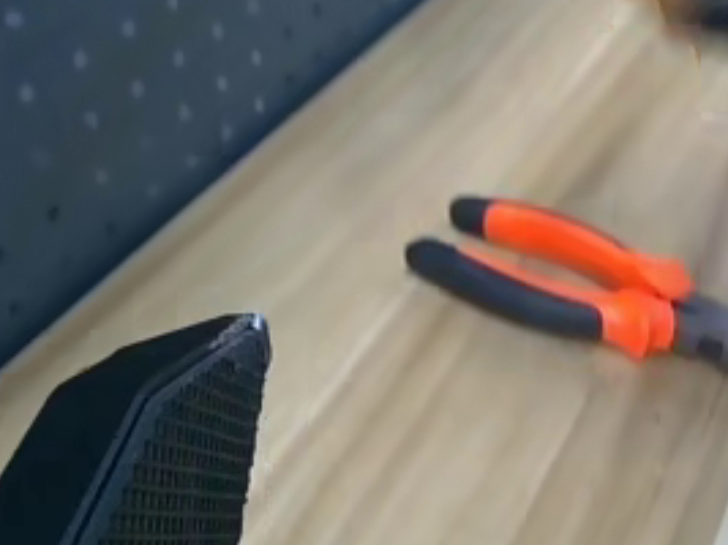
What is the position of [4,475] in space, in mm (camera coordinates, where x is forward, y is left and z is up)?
(76, 24, -14)

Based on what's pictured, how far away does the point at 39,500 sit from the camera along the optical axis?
7.3 centimetres

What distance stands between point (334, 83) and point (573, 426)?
0.730 feet

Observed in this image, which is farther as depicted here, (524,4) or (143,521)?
(524,4)

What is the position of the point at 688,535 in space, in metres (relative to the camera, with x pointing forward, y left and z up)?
(0.325, -0.100, -0.082)

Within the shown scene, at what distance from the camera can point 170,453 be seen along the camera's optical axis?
0.08 meters

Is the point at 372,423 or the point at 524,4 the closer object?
the point at 372,423

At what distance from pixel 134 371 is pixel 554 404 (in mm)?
292

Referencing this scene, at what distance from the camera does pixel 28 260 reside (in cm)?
37.4

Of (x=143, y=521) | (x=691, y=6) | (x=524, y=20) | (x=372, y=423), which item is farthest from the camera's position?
(x=524, y=20)

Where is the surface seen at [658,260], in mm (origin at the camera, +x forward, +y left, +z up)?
(399, -112, 5)

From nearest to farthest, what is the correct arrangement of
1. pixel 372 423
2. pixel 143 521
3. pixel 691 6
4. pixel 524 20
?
pixel 143 521 → pixel 691 6 → pixel 372 423 → pixel 524 20

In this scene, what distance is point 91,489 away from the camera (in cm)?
7.3

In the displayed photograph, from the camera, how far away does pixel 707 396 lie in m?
0.37

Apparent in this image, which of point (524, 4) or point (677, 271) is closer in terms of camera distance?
point (677, 271)

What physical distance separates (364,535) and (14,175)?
6.11 inches

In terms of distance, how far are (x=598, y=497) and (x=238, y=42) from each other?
0.23 metres

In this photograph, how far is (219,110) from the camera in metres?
0.45

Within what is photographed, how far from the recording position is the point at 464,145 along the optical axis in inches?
18.75

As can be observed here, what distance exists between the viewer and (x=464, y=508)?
0.33m

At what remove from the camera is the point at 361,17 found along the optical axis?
1.716 feet

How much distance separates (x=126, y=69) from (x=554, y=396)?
185mm

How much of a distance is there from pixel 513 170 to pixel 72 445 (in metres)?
0.40
